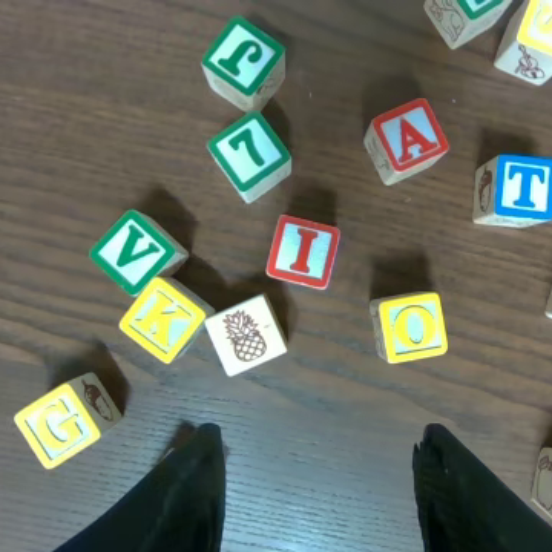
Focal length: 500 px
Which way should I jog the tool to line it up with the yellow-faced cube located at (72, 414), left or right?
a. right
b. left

b

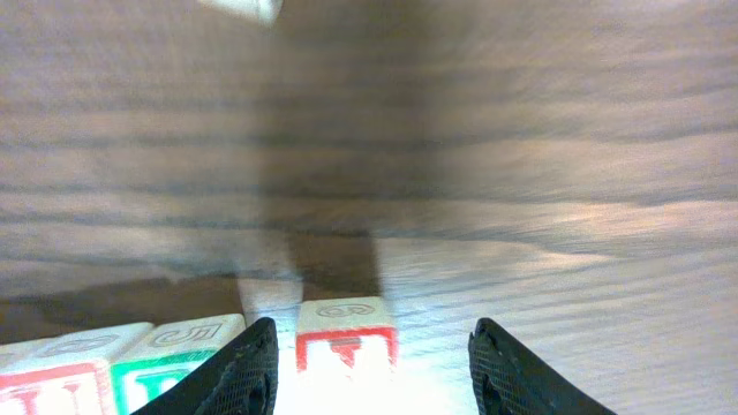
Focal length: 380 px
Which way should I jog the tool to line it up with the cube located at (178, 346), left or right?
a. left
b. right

a

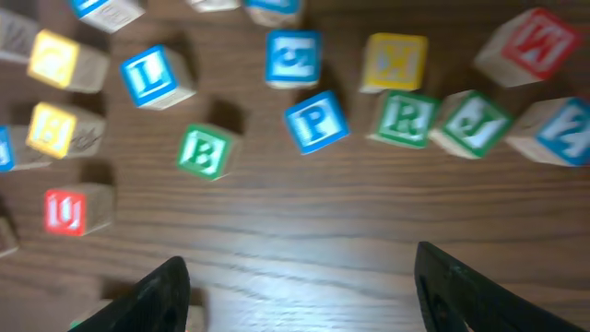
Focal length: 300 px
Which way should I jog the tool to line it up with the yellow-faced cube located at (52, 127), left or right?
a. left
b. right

a

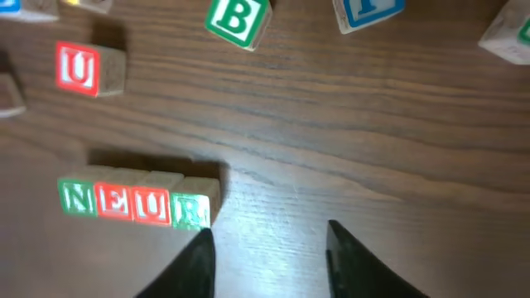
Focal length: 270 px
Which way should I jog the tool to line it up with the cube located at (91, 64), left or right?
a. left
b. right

a

